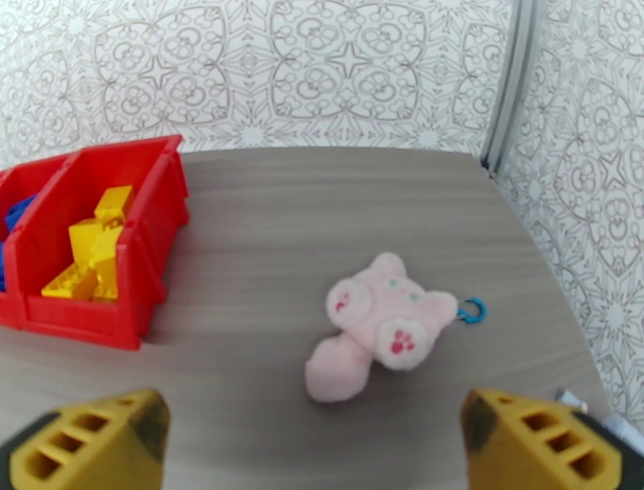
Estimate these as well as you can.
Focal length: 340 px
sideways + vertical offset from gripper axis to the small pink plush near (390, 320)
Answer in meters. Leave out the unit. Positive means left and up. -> [-0.038, -0.036]
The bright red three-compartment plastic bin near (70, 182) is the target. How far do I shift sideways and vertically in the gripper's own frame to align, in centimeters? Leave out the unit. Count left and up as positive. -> [+22.7, +2.9]
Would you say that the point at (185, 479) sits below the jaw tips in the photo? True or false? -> True.
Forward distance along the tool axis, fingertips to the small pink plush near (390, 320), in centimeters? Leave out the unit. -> 8.8
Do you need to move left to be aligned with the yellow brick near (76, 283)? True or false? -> True.
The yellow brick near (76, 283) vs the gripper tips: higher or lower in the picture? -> Higher.
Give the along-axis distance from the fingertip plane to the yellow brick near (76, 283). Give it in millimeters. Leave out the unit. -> 109
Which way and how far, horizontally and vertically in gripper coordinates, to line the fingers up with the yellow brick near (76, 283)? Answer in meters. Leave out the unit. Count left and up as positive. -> [+0.184, -0.032]
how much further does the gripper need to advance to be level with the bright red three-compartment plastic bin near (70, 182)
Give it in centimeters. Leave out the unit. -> 17.9
